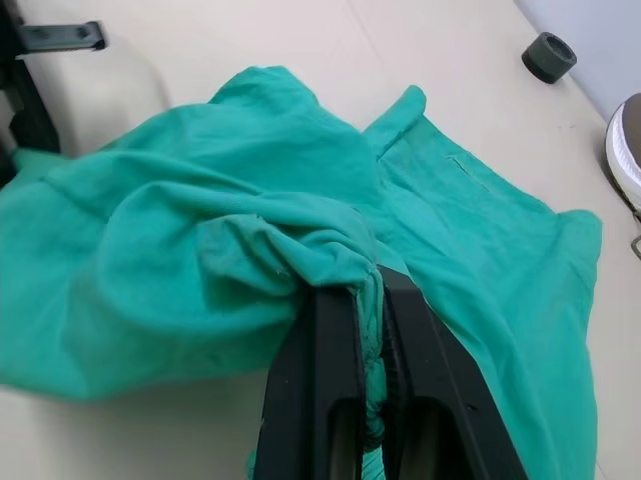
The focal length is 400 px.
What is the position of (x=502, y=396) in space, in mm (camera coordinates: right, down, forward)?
(107, 90, 223)

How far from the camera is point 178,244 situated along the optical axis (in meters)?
0.10

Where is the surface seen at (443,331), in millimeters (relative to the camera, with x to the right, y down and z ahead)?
(23, 17, 71)

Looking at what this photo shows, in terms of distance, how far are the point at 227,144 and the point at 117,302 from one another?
3.90 inches

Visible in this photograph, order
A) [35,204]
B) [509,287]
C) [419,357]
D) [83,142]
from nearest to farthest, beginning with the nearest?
[419,357]
[35,204]
[83,142]
[509,287]

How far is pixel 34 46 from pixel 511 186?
1.182ft

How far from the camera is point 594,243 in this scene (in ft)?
1.15

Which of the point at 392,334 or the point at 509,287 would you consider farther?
the point at 509,287

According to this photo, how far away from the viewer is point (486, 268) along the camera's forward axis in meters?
0.29

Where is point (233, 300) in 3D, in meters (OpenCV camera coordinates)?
(-0.019, 0.014, 0.091)

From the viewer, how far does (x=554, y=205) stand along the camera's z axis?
40.2cm

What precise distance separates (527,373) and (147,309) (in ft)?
0.72

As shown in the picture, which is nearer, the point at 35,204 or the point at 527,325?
the point at 35,204

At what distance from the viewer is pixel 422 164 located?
0.32 meters

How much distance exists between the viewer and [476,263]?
28.4 cm

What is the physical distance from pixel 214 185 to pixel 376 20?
0.39 meters

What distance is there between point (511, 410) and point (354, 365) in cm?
20.5

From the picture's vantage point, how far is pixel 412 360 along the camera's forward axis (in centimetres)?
6.4

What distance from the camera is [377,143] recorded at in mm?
303

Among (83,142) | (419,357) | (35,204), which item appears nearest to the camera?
(419,357)

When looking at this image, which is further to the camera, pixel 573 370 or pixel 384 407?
pixel 573 370

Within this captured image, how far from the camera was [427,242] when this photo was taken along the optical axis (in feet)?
0.83

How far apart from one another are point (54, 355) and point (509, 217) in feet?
1.10
